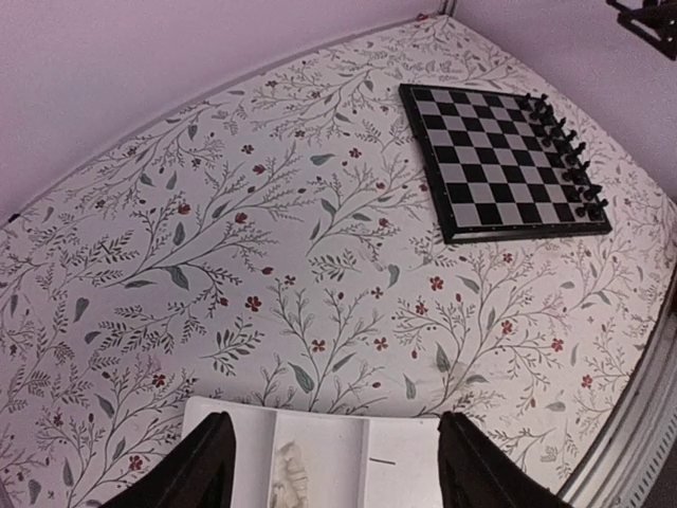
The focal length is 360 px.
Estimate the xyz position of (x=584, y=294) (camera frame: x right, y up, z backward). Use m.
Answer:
(0.323, -0.059, -0.390)

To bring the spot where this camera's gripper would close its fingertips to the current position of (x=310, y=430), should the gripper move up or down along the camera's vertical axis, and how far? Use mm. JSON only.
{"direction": "down", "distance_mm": 116}

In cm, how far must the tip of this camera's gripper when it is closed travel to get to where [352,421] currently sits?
24.6

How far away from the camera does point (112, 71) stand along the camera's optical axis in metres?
0.38

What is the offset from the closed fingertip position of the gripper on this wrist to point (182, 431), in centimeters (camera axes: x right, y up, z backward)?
(-13.2, -10.5, -17.2)

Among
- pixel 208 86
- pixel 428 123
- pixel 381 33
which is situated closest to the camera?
pixel 428 123

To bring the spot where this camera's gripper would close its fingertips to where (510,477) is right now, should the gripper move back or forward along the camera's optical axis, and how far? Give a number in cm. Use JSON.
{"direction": "back", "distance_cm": 3.5}

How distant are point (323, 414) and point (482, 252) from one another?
0.851 feet

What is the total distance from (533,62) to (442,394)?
710mm

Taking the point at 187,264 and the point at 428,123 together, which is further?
the point at 428,123

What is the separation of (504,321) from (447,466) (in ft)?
1.06

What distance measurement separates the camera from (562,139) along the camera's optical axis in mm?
499

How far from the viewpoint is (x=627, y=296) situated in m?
0.39

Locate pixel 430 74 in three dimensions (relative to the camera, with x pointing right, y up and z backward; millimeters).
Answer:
(165, 305, -567)

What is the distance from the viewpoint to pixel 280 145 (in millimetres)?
462

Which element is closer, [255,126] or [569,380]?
[569,380]

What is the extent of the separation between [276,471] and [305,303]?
0.556 ft

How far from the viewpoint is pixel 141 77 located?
16.67 inches

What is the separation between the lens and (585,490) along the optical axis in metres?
0.28

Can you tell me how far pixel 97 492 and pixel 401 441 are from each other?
314 mm

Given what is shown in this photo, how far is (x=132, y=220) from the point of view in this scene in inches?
15.60

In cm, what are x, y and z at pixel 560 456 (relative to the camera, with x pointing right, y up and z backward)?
(24.6, -22.7, -29.7)

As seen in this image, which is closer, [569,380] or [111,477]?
[111,477]

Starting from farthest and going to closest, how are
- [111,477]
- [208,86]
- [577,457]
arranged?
1. [208,86]
2. [577,457]
3. [111,477]

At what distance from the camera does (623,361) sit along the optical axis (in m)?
0.35

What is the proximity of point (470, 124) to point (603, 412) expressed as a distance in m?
0.43

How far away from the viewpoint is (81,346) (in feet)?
1.05
